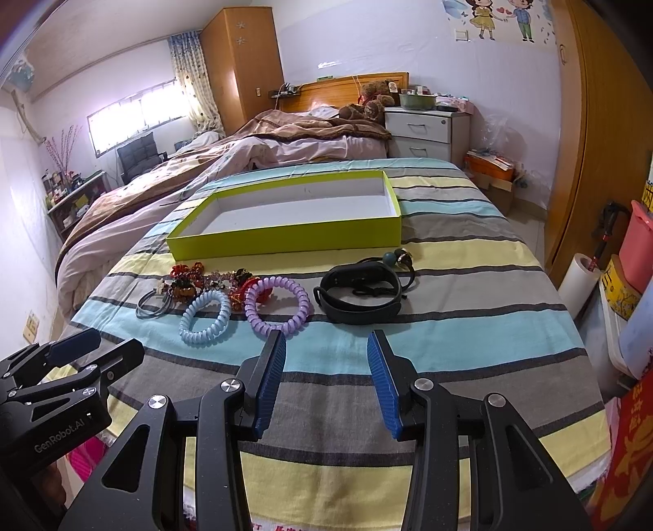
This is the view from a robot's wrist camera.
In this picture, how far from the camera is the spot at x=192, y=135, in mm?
Roughly 2369 millimetres from the viewpoint.
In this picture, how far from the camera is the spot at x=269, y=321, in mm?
Roughly 193 millimetres from the viewpoint.
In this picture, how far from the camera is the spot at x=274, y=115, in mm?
Roughly 1920 millimetres from the viewpoint.
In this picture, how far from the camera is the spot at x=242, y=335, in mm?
Roughly 184 millimetres from the viewpoint.
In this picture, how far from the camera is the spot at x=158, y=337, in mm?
Roughly 187 millimetres from the viewpoint.
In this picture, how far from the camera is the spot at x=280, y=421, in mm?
Roughly 127 millimetres from the viewpoint.
